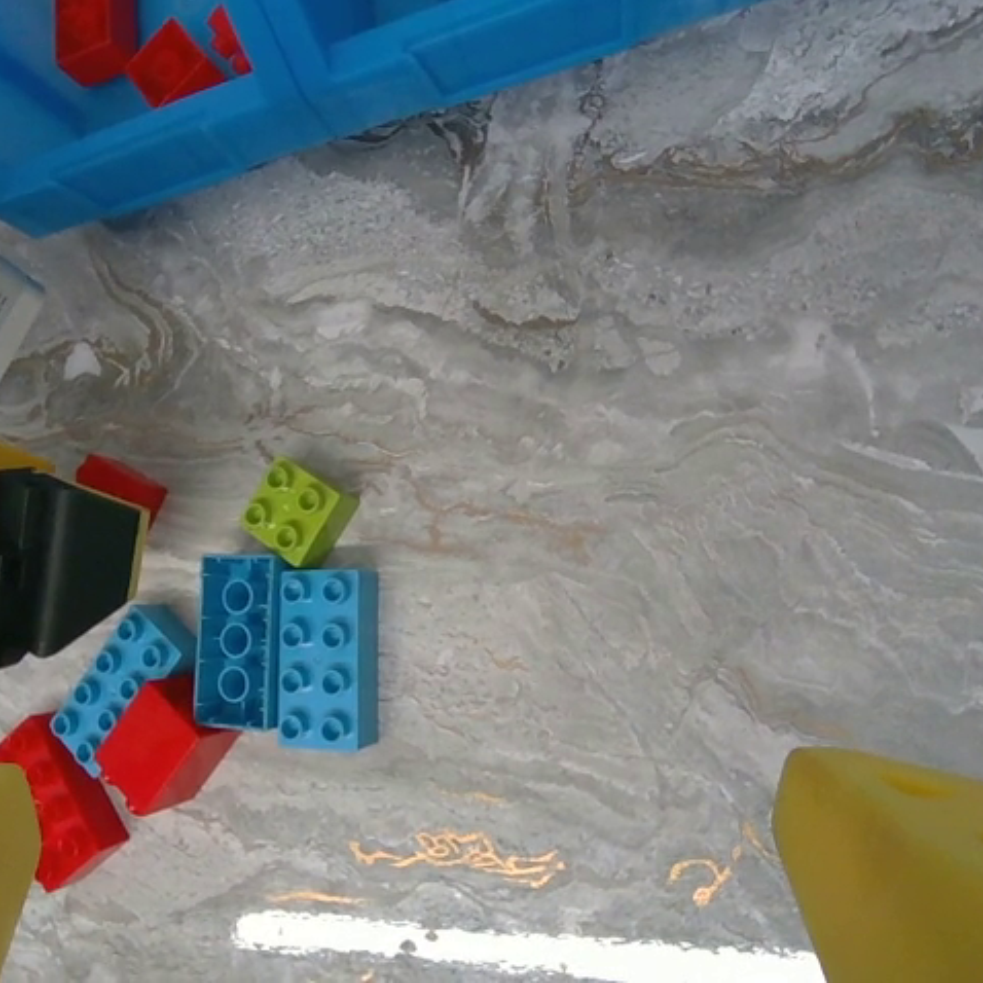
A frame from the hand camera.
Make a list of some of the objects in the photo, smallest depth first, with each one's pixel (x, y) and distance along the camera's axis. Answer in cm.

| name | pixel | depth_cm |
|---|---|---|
| blue toy brick | [328, 698] | 28.5 |
| red toy brick | [155, 753] | 29.2 |
| blue toy brick | [237, 654] | 29.8 |
| green toy brick | [293, 513] | 30.0 |
| blue toy brick | [149, 642] | 31.5 |
| red toy brick | [227, 44] | 32.9 |
| red toy brick | [171, 66] | 34.5 |

